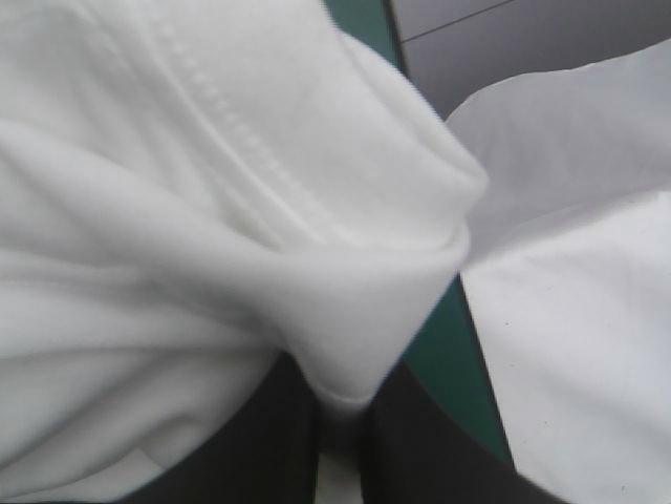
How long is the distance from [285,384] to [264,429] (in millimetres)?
14

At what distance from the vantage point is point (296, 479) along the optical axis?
0.063 metres

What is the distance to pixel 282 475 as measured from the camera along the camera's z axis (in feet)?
0.214

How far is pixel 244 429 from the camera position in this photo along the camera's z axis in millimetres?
77

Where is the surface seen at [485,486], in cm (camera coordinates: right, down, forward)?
(1.8, 3.1, 6.2)

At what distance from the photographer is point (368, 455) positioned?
90mm

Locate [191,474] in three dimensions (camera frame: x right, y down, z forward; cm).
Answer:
(-1.8, 3.0, 6.5)

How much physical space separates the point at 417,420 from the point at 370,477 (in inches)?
0.65

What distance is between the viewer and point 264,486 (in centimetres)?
6.2

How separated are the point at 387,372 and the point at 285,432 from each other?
0.025 meters

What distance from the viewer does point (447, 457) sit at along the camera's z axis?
0.230 ft

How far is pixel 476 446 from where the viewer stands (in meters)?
0.074

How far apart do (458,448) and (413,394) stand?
0.054ft

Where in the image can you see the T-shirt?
(211, 242)

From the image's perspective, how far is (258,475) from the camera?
65 mm
